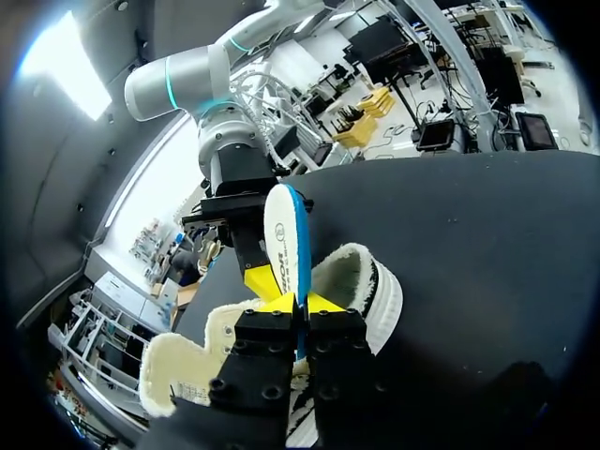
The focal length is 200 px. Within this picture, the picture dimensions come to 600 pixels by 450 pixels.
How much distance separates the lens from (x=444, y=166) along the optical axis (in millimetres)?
181

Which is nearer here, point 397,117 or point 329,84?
point 397,117

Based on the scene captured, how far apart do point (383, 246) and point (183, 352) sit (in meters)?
0.203

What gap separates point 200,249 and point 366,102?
8.261ft

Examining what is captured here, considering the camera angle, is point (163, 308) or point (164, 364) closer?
point (164, 364)

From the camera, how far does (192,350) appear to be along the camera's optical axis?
10.6 centimetres

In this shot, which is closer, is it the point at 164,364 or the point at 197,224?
the point at 164,364

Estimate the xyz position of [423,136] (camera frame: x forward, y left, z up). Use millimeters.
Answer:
(852, -652, 452)

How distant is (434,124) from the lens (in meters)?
0.822

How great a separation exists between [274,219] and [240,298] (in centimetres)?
26.1

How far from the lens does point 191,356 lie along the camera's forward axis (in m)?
0.103

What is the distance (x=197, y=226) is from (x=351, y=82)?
20.108 feet

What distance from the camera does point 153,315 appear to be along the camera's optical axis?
282.1 cm

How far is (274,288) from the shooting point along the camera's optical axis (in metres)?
0.140

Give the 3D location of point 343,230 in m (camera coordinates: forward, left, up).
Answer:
(0.251, -0.054, -0.012)

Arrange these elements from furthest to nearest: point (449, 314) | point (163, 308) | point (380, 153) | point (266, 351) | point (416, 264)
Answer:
point (163, 308)
point (380, 153)
point (416, 264)
point (449, 314)
point (266, 351)

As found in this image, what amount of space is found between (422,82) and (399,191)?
297.4 centimetres

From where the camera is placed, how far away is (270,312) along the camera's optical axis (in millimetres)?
91

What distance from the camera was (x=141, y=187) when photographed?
3.318 meters

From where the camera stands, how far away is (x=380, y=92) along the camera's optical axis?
7.113ft

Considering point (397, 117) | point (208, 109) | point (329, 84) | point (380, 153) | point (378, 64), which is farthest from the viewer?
point (329, 84)

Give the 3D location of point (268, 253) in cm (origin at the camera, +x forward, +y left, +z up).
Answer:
(14.7, 2.5, -2.5)

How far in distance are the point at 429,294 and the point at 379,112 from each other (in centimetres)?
268.3
